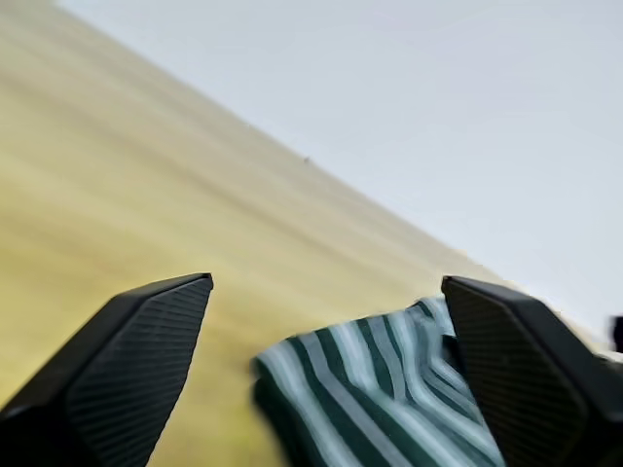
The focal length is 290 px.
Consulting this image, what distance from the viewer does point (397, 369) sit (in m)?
0.219

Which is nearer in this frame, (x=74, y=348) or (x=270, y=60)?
(x=74, y=348)

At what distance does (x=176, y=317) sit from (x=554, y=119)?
2.373 feet

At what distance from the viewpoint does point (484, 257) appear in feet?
2.263

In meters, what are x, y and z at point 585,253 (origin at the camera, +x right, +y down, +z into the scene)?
(0.602, 0.002, 0.663)

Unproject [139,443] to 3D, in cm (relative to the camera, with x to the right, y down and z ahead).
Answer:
(-3.7, 4.0, 6.2)

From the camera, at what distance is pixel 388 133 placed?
564 millimetres

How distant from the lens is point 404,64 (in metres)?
0.510

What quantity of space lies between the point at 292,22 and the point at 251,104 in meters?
0.143

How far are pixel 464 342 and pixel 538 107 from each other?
655 mm

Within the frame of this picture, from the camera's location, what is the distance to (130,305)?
62 mm

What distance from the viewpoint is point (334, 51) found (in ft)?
1.638

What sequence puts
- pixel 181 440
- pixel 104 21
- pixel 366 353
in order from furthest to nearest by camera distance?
pixel 104 21 → pixel 366 353 → pixel 181 440

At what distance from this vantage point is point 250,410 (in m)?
0.152

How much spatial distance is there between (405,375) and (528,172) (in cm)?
57.8

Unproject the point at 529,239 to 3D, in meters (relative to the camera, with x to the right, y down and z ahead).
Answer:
(0.472, -0.029, 0.664)

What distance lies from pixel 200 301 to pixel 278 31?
1.797 ft

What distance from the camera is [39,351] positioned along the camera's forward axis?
11.9 cm

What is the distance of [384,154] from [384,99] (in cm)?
9.6

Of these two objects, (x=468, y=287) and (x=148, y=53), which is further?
(x=148, y=53)

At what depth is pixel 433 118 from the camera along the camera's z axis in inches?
21.67

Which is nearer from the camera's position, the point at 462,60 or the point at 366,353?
the point at 366,353

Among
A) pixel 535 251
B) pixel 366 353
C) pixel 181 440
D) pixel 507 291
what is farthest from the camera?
pixel 535 251
